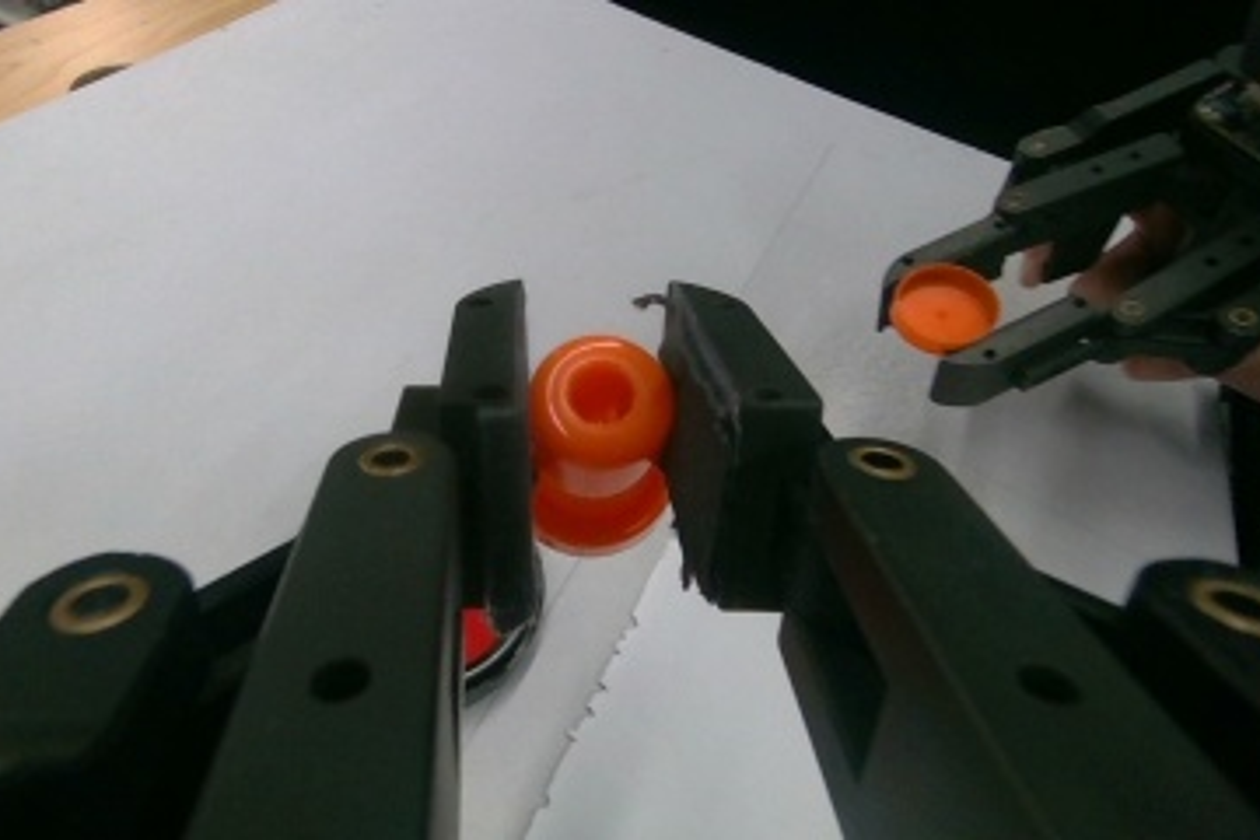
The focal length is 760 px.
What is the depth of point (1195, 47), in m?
0.445
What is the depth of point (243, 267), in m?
0.283
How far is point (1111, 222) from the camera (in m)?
0.228
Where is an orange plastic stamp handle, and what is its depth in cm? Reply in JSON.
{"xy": [600, 383], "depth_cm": 10.1}
